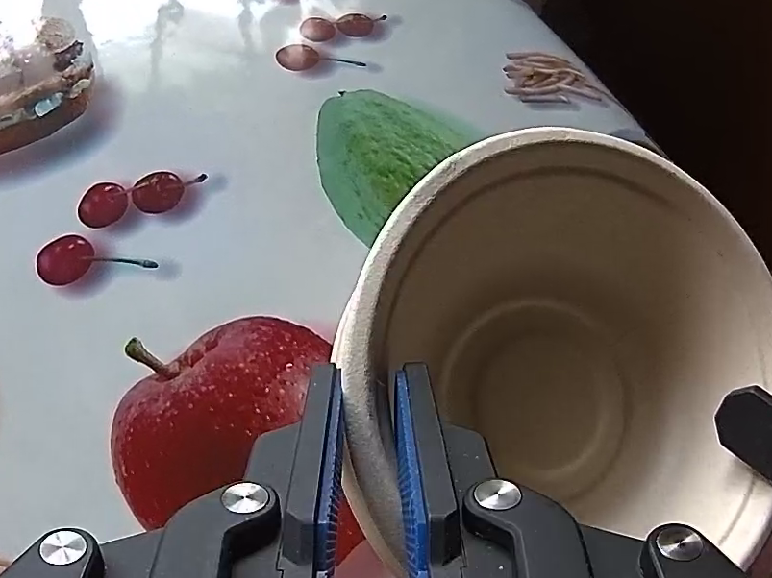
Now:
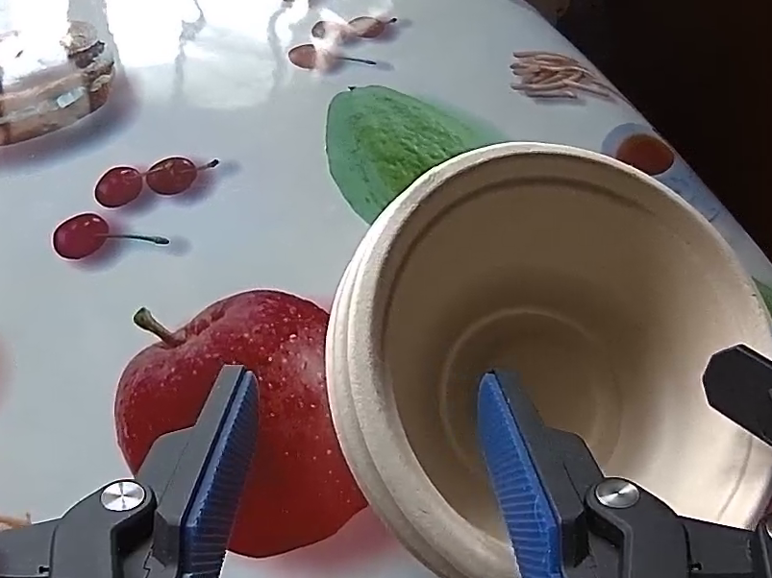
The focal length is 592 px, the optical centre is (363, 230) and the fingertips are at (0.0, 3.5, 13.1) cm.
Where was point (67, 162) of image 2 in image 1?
[48, 178]
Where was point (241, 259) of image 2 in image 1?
[233, 283]
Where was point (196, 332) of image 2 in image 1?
[190, 364]
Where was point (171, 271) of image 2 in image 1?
[161, 297]
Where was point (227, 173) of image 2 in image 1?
[215, 188]
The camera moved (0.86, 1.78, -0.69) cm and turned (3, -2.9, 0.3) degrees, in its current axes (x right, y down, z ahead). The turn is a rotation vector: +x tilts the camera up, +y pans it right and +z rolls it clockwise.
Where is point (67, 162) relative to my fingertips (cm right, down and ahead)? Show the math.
Match in image 1: (48, 178)
Lens distortion: large, but it mostly cancels out here
Corrected for the turn = (48, 178) rotated by (-3, 2.9, -0.3) degrees = (86, 212)
Shift in y = 212 − 162 = 50 px
Pixels from centre = 212 − 230 = -18 px
Depth = (focal length × move down − pixels from centre × move ahead) ÷ shift = (592 × 1.78 − (-18) × (-0.69)) ÷ 50 = (1053.76 − 12.42) ÷ 50 = 1041.34 ÷ 50 = 20.8 cm
Right of the camera ≈ -11.5 cm
Down from the camera ≈ -2.6 cm
Offset = (right, down, depth) − fingertips = (-11.5, -2.6, 20.8) − (0.0, 3.5, 13.1) = (-11.5, -6.1, 7.7) cm
Between the fingers? no
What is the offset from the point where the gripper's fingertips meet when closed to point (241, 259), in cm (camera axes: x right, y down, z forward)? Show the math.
Match in image 1: (233, 283)
Lens distortion: small
Corrected for the turn = (233, 283) rotated by (-3, 2.9, -0.3) degrees = (264, 314)
Shift in y = 314 − 259 = 55 px
Pixels from centre = 314 − 230 = 84 px
Depth = (focal length × move down − pixels from centre × move ahead) ÷ shift = (592 × 1.78 − 84 × (-0.69)) ÷ 55 = (1053.76 − (-57.96)) ÷ 55 = 1111.72 ÷ 55 = 20.2 cm
Right of the camera = (x − centre x) × depth ÷ focal length = (241 − 363) × 20.2 ÷ 592 = -4.2 cm
Down from the camera = (y − centre y) × depth ÷ focal length = (259 − 230) × 20.2 ÷ 592 = 1.0 cm
Offset = (right, down, depth) − fingertips = (-4.2, 1.0, 20.2) − (0.0, 3.5, 13.1) = (-4.2, -2.5, 7.1) cm
Between the fingers? no
